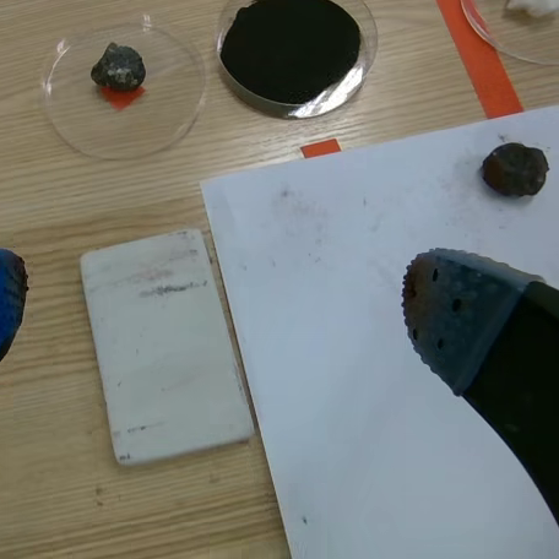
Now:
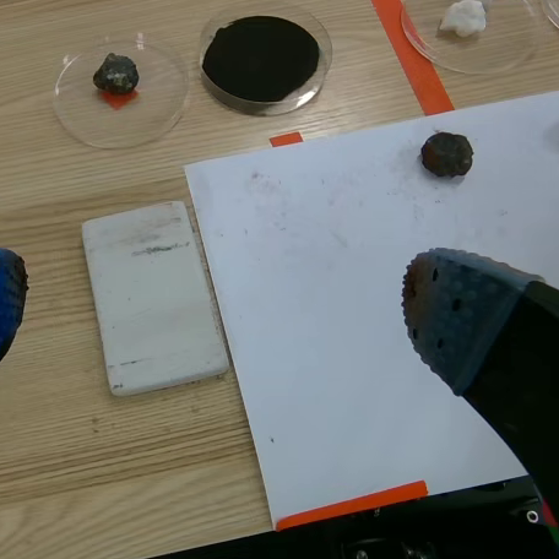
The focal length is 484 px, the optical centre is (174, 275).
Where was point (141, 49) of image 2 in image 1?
[148, 34]
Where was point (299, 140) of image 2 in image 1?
[336, 149]
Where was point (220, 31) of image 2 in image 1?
[241, 11]
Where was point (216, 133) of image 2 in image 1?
[237, 140]
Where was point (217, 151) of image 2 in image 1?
[239, 163]
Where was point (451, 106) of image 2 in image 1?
[520, 106]
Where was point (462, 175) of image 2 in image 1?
[532, 195]
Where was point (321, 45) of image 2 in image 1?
[363, 29]
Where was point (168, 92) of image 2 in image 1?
[180, 89]
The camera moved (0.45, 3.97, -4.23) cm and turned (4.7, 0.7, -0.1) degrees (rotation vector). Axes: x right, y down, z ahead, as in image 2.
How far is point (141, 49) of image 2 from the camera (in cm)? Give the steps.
In image 1: (148, 34)
Lens distortion: small
Without the rotation = (148, 34) rotated by (-4.7, -0.7, 0.1) degrees = (143, 82)
Shift in y = 82 − 49 = 33 px
Pixels from centre = 82 − 275 = -193 px
Depth = (focal length × move down − pixels from centre × move ahead) ÷ shift = (484 × 3.97 − (-193) × (-4.23)) ÷ 33 = (1921.48 − 816.39) ÷ 33 = 1105.09 ÷ 33 = 33.5 cm
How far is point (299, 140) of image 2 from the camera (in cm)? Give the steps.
In image 1: (336, 149)
Lens distortion: small
Without the rotation = (336, 149) rotated by (-4.7, -0.7, 0.1) degrees = (327, 191)
Shift in y = 191 − 140 = 51 px
Pixels from centre = 191 − 275 = -84 px
Depth = (focal length × move down − pixels from centre × move ahead) ÷ shift = (484 × 3.97 − (-84) × (-4.23)) ÷ 51 = (1921.48 − 355.32) ÷ 51 = 1566.16 ÷ 51 = 30.7 cm
